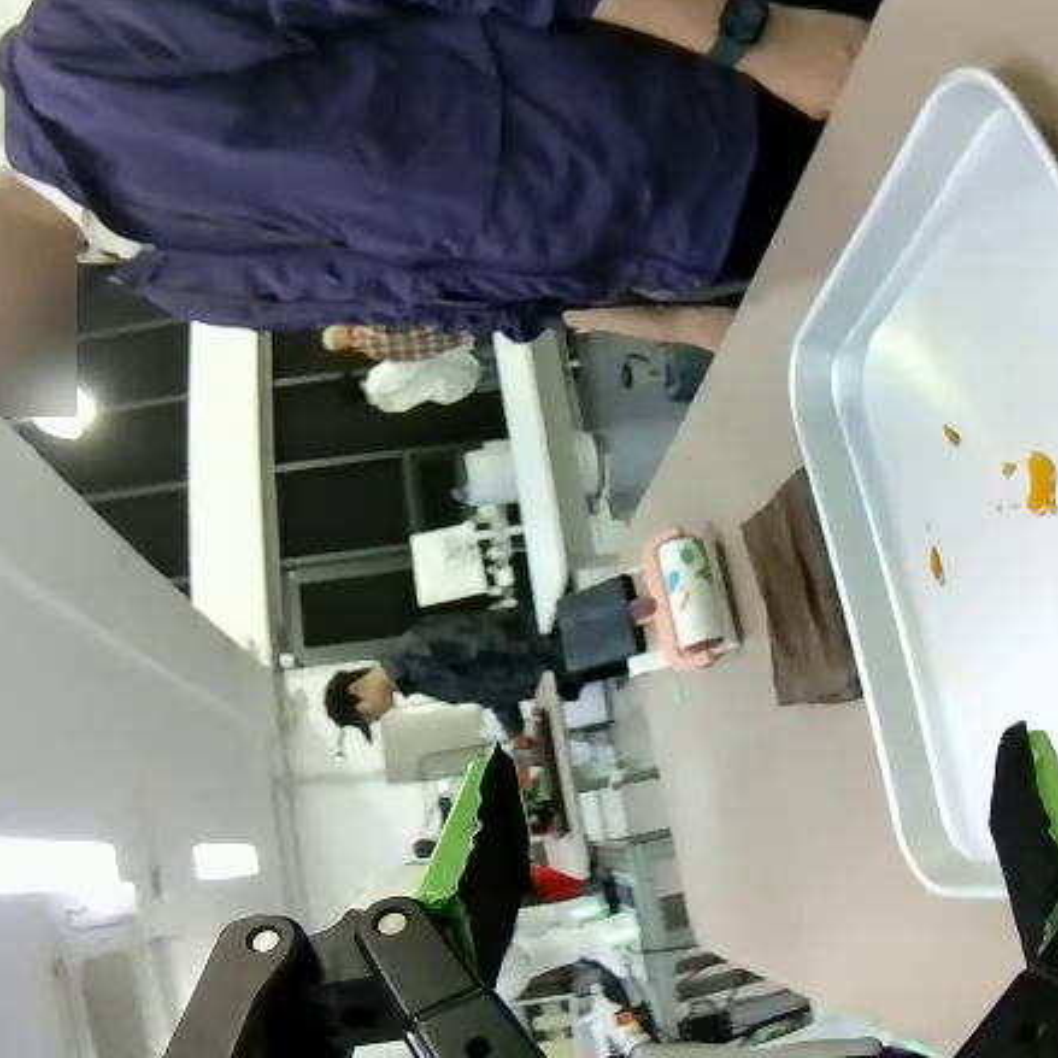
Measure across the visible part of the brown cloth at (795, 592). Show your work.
Real size ~ 16.1 cm
Edges: (774, 496), (821, 703)
Apparent size = sqrt((821 - 774)**2 + (703 - 496)**2) = 212 px
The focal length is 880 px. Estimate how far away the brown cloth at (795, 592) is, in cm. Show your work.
Depth = focal length * real size / apparent size = 880 * 16.1 / 212 = 66.8 cm
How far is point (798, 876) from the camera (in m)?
0.714
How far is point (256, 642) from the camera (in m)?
5.527
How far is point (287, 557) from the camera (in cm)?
607.3
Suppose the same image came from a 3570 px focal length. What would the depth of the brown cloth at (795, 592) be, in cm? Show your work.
Depth = focal length * real size / apparent size = 3570 * 16.1 / 212 = 271.1 cm
